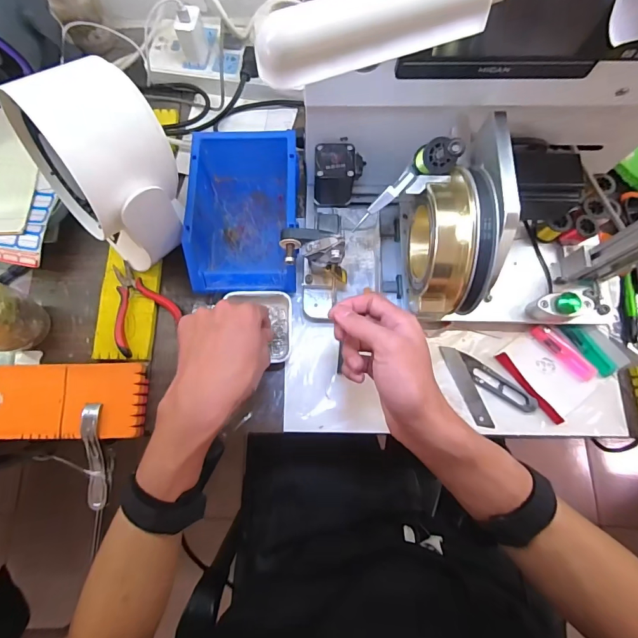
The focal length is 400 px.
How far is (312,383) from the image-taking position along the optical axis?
461 mm

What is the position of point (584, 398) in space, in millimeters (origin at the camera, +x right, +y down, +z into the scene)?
(293, 88, 458)

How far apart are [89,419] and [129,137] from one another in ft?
0.970

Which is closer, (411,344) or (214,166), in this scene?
(411,344)

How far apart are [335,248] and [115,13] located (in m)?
0.542

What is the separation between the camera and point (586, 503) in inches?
40.97

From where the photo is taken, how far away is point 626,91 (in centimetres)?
31.4

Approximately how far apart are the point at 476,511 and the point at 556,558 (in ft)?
0.193

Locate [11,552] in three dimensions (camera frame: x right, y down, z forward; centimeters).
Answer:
(-88.1, 66.7, 110.2)

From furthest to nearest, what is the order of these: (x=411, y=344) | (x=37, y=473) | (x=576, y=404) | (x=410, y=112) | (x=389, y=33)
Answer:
(x=37, y=473) > (x=576, y=404) > (x=410, y=112) > (x=411, y=344) > (x=389, y=33)

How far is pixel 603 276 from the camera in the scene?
0.466 m

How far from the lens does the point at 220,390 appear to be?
12.66 inches

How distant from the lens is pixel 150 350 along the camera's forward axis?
469 millimetres

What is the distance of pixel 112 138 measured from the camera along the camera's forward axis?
32.4 cm

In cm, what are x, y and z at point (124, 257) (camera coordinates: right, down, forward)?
(-24.4, -7.7, 47.8)

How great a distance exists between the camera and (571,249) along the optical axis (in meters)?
0.468

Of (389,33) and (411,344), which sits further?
(411,344)

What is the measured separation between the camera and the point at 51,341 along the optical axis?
485 mm

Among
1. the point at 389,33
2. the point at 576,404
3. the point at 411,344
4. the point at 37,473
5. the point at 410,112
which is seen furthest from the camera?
the point at 37,473

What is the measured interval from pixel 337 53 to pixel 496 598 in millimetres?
515

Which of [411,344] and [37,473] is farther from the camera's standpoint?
[37,473]

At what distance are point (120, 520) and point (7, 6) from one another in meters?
0.548

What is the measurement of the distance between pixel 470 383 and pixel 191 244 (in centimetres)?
35.0
